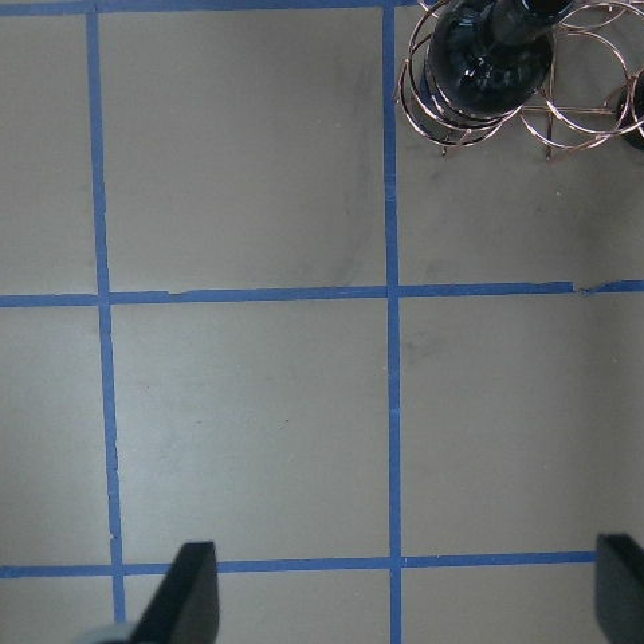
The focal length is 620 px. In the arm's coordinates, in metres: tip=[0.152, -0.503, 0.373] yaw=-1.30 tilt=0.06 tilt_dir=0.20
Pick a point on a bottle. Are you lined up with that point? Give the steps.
Bottle: pixel (489, 61)
Going straight down, the gripper lands at: (369, 376)
Offset right in the picture ≈ 0.062 m
Offset up in the picture ≈ 0.194 m
Picture right, in the arm's axes = (cos(yaw), sin(yaw)) = (cos(-1.30), sin(-1.30)) = (0.267, -0.964)
Picture up, in the arm's axes = (-sin(yaw), cos(yaw)) = (0.964, 0.267)
Move = offset right * picture right + offset up * picture up = 0.062 * (0.267, -0.964) + 0.194 * (0.964, 0.267) = (0.204, -0.008) m
Goal = tip + move = (0.152, -0.503) + (0.204, -0.008) = (0.356, -0.511) m
Distance to move = sqrt(0.204^2 + (-0.008)^2) = 0.204 m
Lined up (within 0.02 m)? 0.204 >= 0.02, so no
